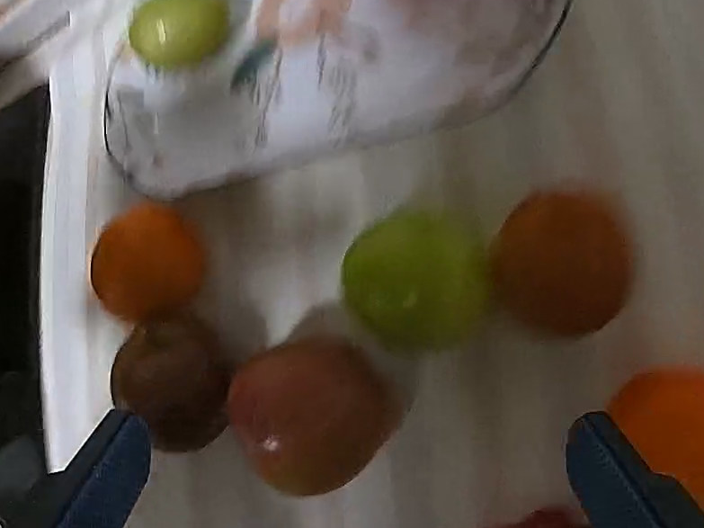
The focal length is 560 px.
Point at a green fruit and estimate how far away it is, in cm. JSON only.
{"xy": [412, 274], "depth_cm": 20.4}
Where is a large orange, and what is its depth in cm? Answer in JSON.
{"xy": [691, 429], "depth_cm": 15.9}
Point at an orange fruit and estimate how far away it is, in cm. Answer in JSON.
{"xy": [147, 263], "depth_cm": 26.5}
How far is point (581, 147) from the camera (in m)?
0.230
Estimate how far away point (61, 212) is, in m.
0.374
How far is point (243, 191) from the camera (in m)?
0.303
